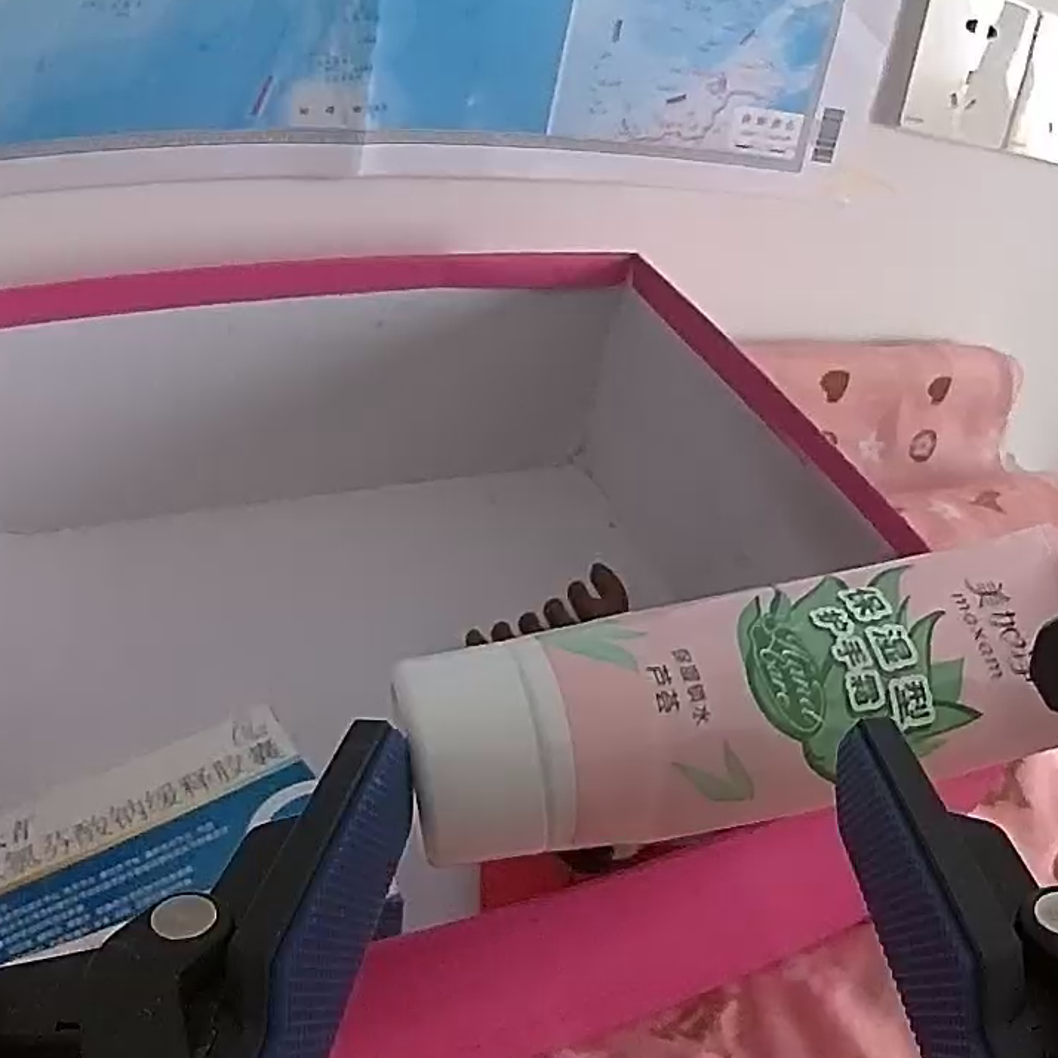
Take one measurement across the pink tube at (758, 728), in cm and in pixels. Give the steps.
Physical span ≈ 3.6 cm
Opposite edges: (730, 593), (777, 818)
Apparent span = √((777 − 730)² + (818 − 593)²) = 230 px
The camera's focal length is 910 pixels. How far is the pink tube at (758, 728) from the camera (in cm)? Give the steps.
Distance from the camera = focal length × physical span / apparent span = 910 × 3.6 / 230 = 14.2 cm
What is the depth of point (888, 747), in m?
0.102
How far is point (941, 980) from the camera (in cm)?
7.0
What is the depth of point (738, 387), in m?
0.306
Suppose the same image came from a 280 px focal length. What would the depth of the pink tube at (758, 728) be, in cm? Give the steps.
Distance from the camera = focal length × physical span / apparent span = 280 × 3.6 / 230 = 4.4 cm
